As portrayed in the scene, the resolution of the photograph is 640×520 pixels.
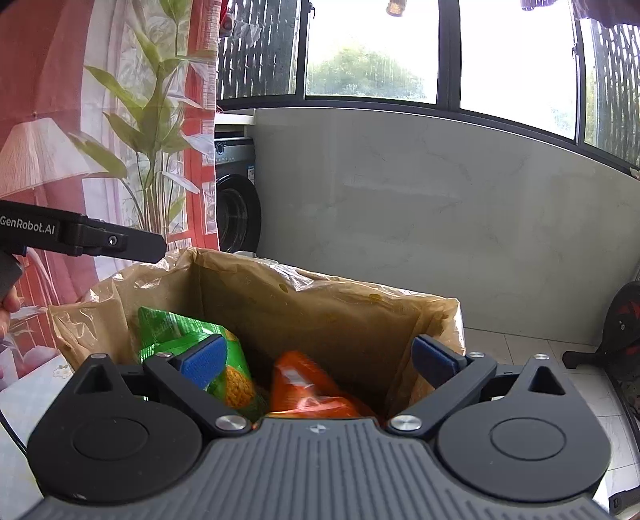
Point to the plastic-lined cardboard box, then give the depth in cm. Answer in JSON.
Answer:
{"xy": [320, 304], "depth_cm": 26.6}

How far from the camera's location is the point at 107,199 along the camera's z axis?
1.586ft

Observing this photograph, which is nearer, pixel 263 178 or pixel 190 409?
pixel 190 409

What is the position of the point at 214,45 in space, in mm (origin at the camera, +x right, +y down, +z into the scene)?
(-269, -569, 586)

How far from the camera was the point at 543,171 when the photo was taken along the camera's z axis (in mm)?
991

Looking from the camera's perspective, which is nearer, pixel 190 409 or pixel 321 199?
pixel 190 409

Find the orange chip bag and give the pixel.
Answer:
[308, 388]

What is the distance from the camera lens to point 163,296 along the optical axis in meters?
0.290

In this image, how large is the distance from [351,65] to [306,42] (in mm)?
268

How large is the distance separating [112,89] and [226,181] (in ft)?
2.431

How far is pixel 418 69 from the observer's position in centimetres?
113.8

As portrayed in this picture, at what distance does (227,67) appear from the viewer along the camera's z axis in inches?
56.11

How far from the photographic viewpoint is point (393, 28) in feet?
3.533

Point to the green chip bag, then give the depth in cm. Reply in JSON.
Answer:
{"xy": [168, 326], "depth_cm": 23.7}

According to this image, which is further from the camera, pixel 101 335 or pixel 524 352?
pixel 524 352

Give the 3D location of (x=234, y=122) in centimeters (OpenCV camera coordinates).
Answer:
(-36.7, -62.1, 116.7)

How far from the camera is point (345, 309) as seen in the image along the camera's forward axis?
261mm

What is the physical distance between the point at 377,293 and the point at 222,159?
106.8 centimetres

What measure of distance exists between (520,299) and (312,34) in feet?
5.585

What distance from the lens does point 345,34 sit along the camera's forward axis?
1.155 metres
